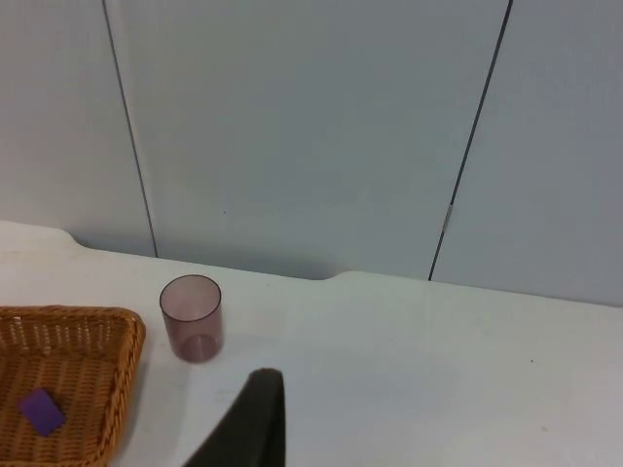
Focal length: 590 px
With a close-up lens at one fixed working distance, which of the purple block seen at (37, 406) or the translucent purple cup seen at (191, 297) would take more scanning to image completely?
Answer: the translucent purple cup
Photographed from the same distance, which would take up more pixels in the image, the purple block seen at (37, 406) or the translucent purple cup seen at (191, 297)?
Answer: the translucent purple cup
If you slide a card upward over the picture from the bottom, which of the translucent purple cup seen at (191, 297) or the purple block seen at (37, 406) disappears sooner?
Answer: the purple block
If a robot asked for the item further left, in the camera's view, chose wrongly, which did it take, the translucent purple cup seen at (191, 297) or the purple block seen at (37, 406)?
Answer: the translucent purple cup
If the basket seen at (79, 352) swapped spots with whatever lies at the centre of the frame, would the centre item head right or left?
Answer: left
